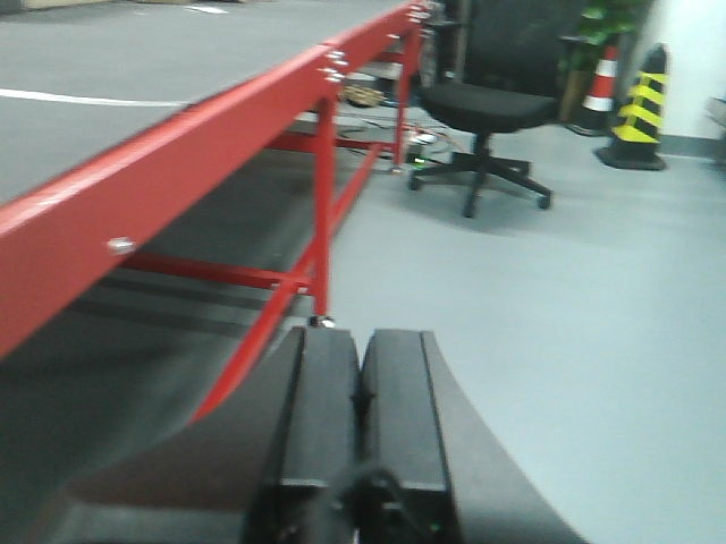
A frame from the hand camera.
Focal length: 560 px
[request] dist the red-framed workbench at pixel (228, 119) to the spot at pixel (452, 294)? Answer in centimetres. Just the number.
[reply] 123
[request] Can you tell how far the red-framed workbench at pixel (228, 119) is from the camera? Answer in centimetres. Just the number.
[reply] 75
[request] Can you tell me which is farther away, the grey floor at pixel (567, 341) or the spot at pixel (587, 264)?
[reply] spot at pixel (587, 264)
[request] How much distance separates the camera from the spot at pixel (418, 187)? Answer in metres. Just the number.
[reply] 2.67
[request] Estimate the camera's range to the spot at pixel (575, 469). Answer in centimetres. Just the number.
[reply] 121
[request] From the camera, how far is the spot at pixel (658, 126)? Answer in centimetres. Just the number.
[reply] 299
